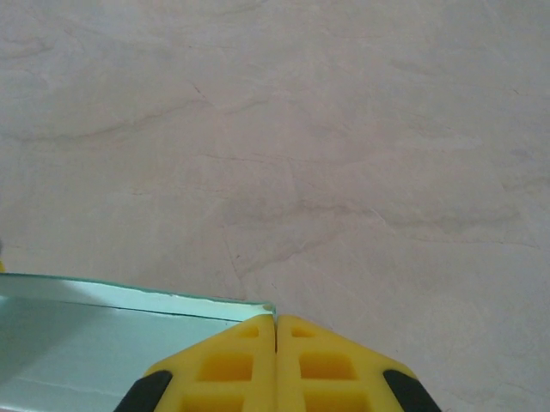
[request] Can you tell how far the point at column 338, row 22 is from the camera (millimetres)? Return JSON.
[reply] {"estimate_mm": 335}
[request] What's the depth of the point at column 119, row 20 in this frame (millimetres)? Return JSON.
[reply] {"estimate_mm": 375}
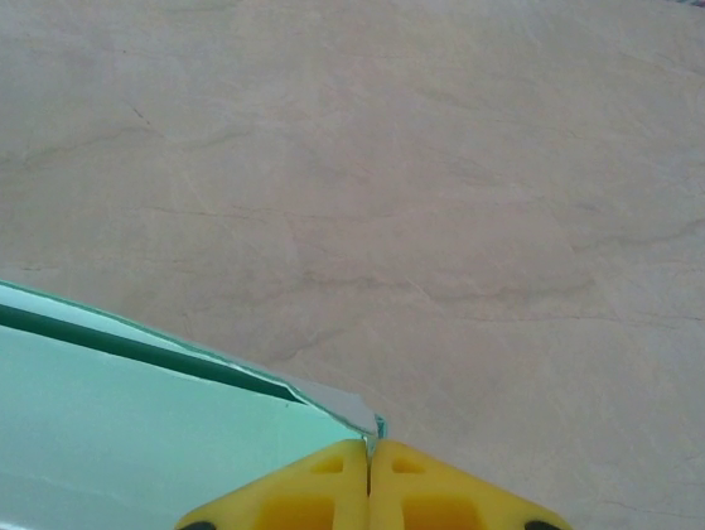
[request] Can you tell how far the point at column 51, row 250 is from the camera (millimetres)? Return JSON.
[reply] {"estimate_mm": 250}
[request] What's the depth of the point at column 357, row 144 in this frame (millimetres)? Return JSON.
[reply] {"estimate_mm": 305}
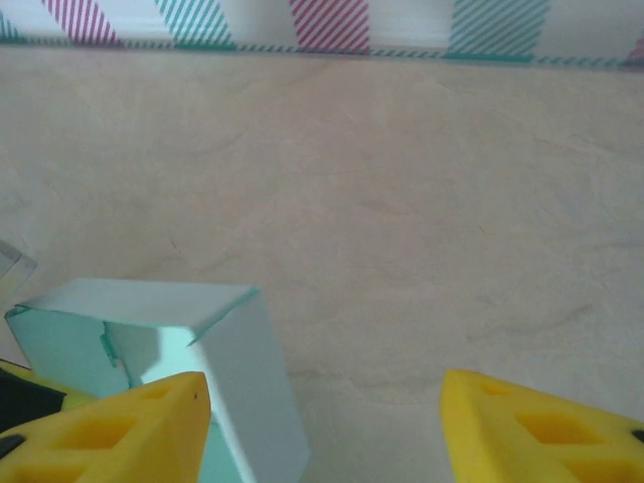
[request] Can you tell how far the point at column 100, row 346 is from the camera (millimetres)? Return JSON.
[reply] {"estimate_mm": 248}
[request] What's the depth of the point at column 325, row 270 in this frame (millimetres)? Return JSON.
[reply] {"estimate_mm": 337}
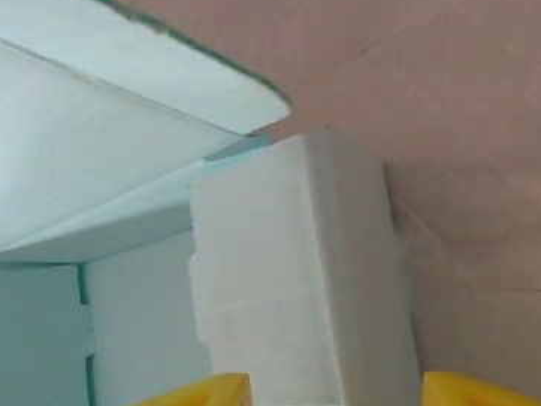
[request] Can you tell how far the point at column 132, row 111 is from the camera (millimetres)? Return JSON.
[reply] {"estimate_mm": 102}
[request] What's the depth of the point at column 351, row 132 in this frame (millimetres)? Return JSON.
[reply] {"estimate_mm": 154}
